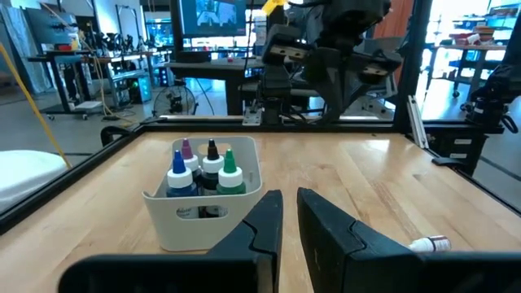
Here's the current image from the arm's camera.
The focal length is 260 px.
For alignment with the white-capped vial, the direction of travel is right.
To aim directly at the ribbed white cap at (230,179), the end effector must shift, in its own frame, down.
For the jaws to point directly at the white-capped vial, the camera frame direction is down.
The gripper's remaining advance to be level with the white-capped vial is 156 millimeters.
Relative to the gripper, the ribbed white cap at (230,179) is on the left.
